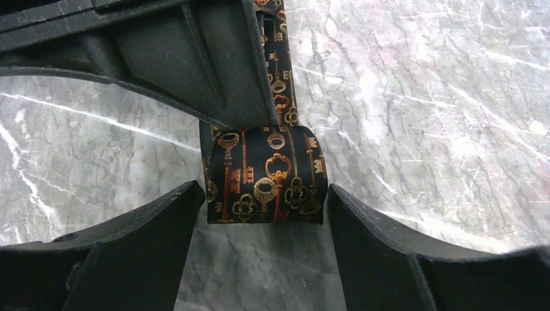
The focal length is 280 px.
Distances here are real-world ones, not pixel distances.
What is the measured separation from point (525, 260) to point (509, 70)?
0.664 feet

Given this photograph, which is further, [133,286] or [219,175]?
[219,175]

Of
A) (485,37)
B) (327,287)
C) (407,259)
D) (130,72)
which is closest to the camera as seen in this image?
(407,259)

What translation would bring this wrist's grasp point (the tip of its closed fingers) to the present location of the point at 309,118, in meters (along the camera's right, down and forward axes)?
(0.027, -0.041, 0.021)

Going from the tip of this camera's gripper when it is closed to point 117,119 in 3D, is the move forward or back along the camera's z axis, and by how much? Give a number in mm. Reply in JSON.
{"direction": "forward", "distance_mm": 20}

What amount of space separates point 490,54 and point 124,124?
0.242m

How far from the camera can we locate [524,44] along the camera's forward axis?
0.190 m

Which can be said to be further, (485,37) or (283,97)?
(485,37)

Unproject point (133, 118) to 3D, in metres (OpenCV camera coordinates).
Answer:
(-0.086, -0.024, 0.169)

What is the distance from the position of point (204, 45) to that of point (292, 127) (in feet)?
0.176

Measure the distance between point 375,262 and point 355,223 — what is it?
0.021m

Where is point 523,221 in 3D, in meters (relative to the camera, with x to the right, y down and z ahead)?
(0.135, 0.035, 0.150)

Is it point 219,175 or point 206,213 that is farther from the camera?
point 206,213

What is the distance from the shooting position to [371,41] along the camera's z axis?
0.622ft

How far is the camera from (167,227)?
106 millimetres

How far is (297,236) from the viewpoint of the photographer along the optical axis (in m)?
0.147

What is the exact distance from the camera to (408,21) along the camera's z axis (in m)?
0.196

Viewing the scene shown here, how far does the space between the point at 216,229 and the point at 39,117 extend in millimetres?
131

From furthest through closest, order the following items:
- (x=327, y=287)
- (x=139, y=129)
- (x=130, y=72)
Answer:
1. (x=139, y=129)
2. (x=327, y=287)
3. (x=130, y=72)

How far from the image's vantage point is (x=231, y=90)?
125mm

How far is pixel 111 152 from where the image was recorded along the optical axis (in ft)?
0.531

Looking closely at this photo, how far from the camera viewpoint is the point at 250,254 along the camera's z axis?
14.4cm

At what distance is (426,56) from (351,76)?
0.054 m

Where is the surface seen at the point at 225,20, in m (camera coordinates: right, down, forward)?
(-0.019, -0.054, 0.110)

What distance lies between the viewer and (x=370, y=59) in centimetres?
18.5

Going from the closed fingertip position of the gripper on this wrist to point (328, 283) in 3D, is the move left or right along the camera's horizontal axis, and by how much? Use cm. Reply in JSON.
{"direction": "right", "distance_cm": 3.3}

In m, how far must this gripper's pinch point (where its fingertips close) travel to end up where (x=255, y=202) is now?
0.030
